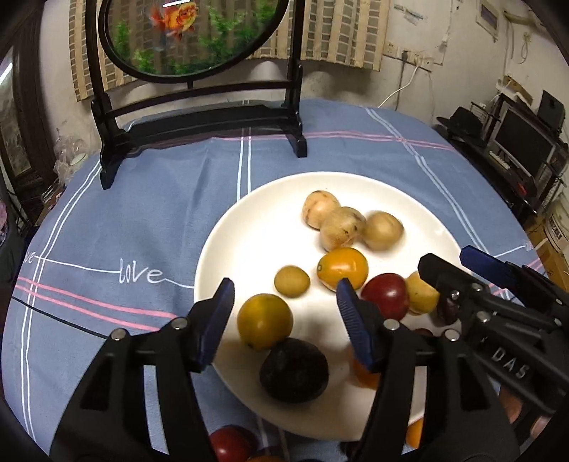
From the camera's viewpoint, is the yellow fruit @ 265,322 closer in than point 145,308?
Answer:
yes
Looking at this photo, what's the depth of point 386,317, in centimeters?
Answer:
13.3
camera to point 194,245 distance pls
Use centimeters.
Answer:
20.8
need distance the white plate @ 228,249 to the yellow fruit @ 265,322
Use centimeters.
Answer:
7.9
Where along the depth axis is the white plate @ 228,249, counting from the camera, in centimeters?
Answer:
18.4
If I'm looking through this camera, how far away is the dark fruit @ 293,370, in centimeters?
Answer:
10.8
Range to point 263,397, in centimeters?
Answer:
10.5
